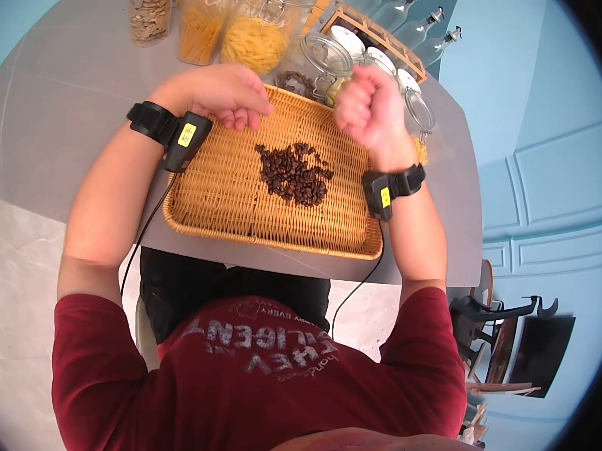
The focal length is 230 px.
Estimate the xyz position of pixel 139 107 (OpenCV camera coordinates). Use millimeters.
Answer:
(-164, -123, 173)

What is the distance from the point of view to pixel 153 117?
181mm

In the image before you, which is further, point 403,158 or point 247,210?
point 247,210

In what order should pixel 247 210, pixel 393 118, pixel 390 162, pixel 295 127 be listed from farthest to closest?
pixel 295 127
pixel 247 210
pixel 390 162
pixel 393 118

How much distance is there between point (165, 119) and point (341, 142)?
0.322m

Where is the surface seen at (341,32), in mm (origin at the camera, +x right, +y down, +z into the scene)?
(109, -442, 388)

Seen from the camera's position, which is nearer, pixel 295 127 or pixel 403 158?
pixel 403 158

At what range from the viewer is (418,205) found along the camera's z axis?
11.34 inches

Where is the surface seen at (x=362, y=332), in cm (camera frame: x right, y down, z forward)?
(41.3, 69.8, 136.0)

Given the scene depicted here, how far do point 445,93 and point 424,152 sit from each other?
62.4cm

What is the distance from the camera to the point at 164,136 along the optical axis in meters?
0.203

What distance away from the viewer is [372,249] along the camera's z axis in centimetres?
40.8

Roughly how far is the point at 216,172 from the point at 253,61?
0.193m

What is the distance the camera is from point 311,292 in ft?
1.935

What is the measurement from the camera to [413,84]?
0.486 meters

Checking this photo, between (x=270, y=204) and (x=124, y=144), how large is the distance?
0.730 ft

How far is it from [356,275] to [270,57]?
40.9cm

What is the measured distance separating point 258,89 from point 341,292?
130.2 cm

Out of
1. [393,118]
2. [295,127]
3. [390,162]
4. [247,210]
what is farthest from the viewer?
[295,127]

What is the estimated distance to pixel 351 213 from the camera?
0.414m

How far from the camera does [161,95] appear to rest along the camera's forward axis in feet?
0.591

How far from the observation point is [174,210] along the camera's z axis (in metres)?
0.279
